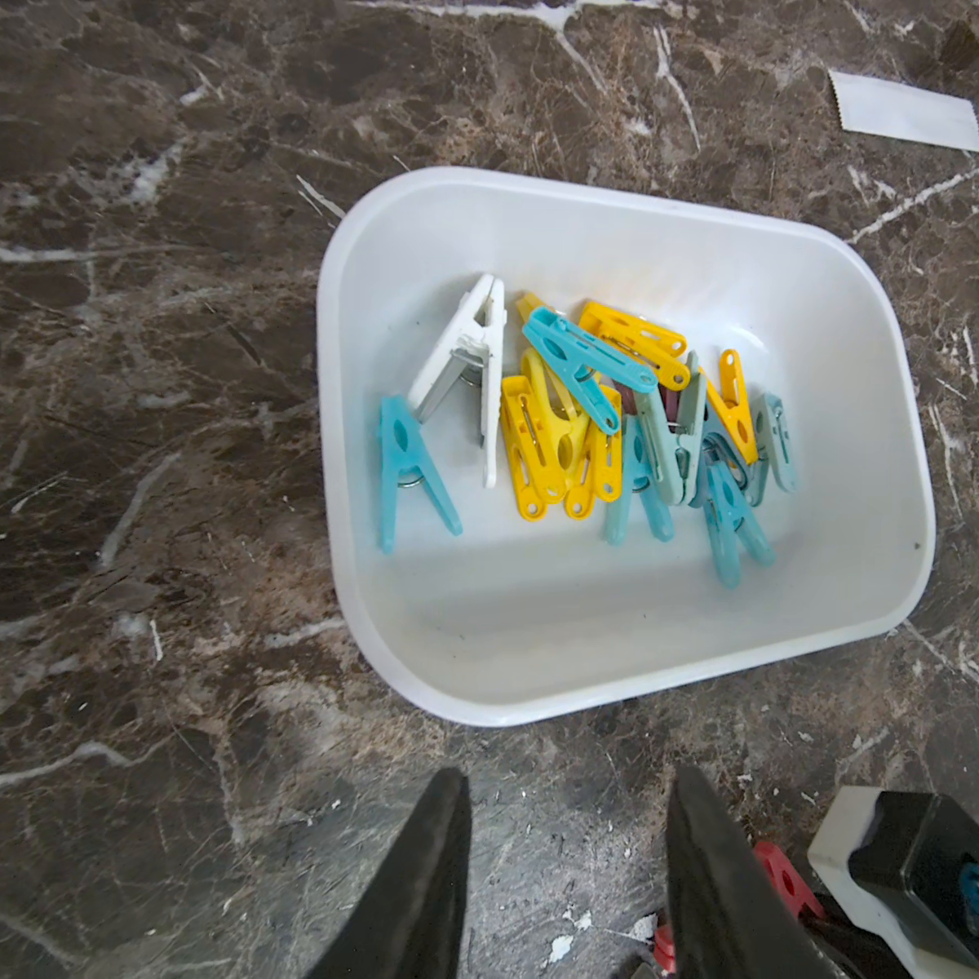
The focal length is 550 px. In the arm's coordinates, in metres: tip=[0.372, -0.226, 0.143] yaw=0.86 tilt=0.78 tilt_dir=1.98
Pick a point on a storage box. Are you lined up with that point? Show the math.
Storage box: at (333, 281)
Spot straight below the gripper: (478, 732)
Offset right in the image ≈ -0.046 m
Offset up in the image ≈ 0.118 m
Image right, in the arm's axes = (cos(yaw), sin(yaw)) = (cos(0.86), sin(0.86)) = (0.652, 0.758)
Image up, in the arm's axes = (-sin(yaw), cos(yaw)) = (-0.758, 0.652)
Move = offset right × image right + offset up × image up = -0.046 × (0.652, 0.758) + 0.118 × (-0.758, 0.652) = (-0.119, 0.042) m
Target = tip + move = (0.372, -0.226) + (-0.119, 0.042) = (0.253, -0.184) m
Distance to move = √((-0.119)² + 0.042²) = 0.126 m
Lined up (within 0.02 m)? 0.126 ≥ 0.02, so no
